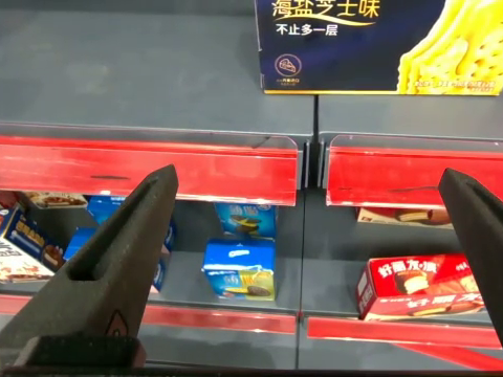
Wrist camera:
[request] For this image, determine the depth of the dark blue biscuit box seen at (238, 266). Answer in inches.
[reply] The camera is 18.5 in from the dark blue biscuit box seen at (238, 266).
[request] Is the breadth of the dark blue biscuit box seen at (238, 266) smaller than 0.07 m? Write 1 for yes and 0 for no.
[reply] 0
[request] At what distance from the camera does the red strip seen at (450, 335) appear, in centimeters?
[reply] 53.6 cm, roughly.
